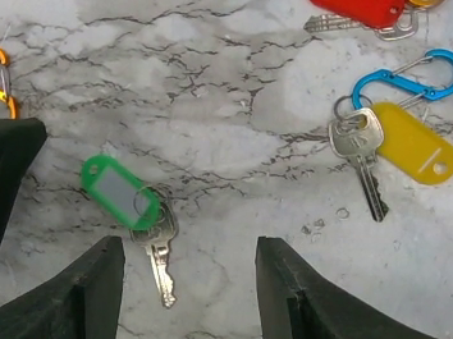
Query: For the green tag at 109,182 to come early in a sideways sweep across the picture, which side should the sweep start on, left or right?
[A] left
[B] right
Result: A
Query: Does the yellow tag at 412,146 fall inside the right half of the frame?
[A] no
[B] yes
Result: B
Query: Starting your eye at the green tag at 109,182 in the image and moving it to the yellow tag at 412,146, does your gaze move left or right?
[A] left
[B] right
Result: B
